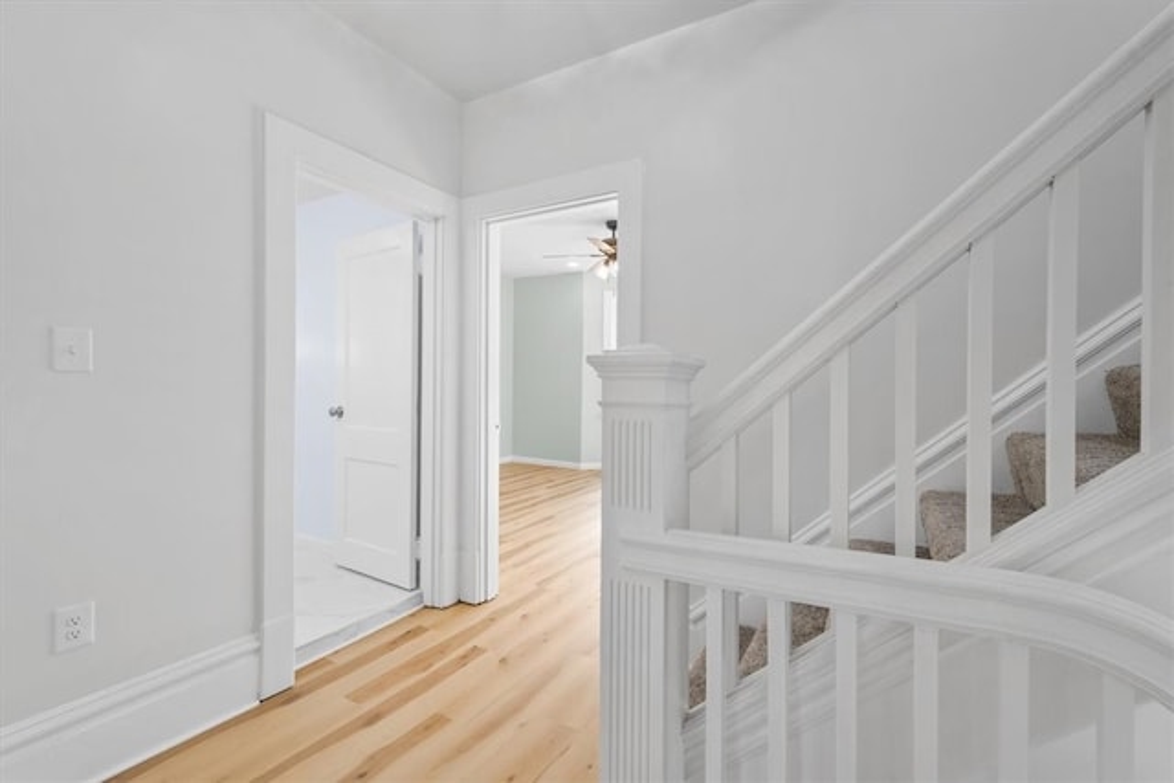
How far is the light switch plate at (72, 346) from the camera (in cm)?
150.5
